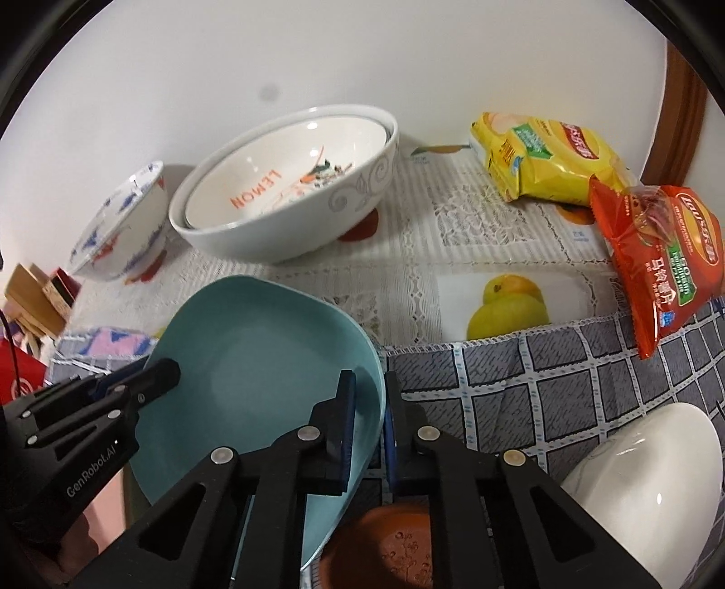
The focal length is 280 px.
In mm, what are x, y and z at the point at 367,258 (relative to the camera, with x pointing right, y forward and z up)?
(0, 195, 36)

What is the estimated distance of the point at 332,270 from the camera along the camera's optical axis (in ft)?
0.622

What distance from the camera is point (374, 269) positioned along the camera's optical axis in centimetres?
18.5

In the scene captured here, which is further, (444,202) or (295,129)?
(295,129)

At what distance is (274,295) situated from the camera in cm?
14.1

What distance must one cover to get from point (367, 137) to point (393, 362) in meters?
0.191

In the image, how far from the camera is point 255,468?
0.206 ft

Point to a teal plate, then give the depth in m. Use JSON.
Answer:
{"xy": [263, 363], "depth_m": 0.144}

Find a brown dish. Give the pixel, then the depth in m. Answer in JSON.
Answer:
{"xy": [385, 544], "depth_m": 0.090}

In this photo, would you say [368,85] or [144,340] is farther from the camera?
[368,85]

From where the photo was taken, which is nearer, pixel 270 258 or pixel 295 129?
pixel 270 258

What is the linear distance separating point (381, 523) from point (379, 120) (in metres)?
0.273

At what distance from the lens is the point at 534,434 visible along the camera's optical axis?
0.114 m

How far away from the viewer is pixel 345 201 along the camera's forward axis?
0.151 meters

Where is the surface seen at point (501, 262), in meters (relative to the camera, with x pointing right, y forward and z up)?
(0.092, 0.176, 0.032)

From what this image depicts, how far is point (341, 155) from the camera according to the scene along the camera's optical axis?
243 millimetres

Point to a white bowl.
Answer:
[644,476]

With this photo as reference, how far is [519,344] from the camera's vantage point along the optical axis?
0.458ft

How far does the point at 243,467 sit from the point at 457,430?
101mm

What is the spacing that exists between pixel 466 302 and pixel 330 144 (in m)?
0.207
